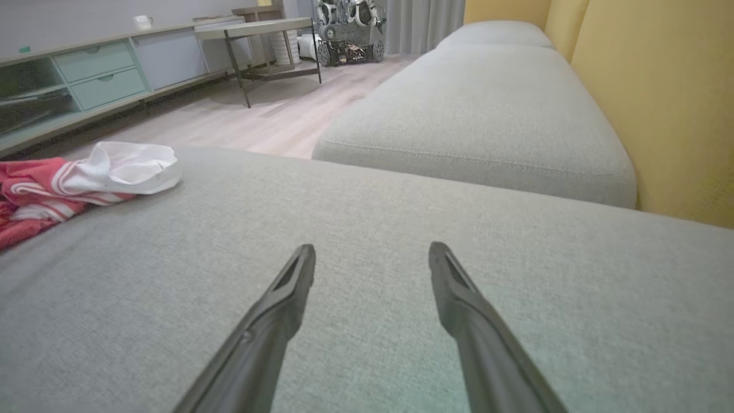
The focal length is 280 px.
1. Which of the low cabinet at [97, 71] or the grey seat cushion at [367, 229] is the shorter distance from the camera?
The grey seat cushion.
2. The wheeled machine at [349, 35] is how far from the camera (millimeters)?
2880 mm.
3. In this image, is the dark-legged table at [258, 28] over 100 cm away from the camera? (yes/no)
Yes.
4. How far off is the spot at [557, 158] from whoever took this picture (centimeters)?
41.4 cm.
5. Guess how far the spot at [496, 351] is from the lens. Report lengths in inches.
2.6 in.
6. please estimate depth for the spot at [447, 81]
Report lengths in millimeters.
689 mm.
